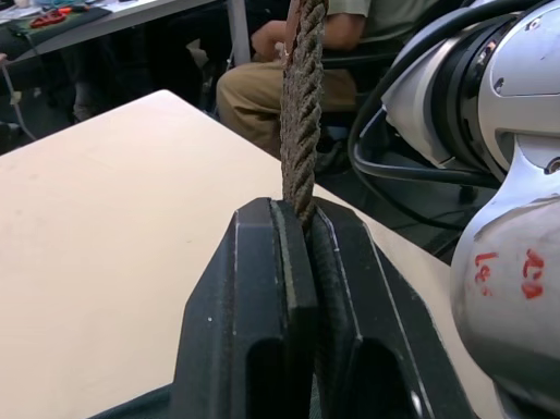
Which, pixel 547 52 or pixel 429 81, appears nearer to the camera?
pixel 547 52

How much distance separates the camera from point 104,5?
1.21m

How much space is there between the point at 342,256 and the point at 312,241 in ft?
0.03

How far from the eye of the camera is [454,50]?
0.20 metres

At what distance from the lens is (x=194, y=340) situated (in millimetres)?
60

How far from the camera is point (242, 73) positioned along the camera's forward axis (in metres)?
1.12

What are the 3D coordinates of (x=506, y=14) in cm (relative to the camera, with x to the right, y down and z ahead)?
(10.2, -8.8, 19.7)

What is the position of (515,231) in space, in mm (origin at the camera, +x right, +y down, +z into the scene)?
(68, 6, 127)

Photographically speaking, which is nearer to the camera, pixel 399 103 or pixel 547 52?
pixel 547 52

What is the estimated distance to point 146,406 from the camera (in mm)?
222

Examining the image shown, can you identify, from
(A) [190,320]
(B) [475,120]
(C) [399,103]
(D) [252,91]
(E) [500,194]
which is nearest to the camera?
(A) [190,320]

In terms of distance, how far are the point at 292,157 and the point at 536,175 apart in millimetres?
94

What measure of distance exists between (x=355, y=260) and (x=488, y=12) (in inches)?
7.26

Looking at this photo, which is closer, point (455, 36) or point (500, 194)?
point (500, 194)

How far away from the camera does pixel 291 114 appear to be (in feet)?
0.32

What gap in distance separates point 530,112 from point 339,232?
0.12m

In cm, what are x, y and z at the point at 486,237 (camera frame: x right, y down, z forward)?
(6.4, 0.9, 13.7)

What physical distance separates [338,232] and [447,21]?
18.3cm

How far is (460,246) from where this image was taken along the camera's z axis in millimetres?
149

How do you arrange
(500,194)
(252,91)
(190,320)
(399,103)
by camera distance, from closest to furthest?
(190,320) < (500,194) < (399,103) < (252,91)

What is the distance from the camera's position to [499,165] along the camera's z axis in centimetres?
18.6

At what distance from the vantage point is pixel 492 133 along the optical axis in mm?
177

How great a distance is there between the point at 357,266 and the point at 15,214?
1.412 feet
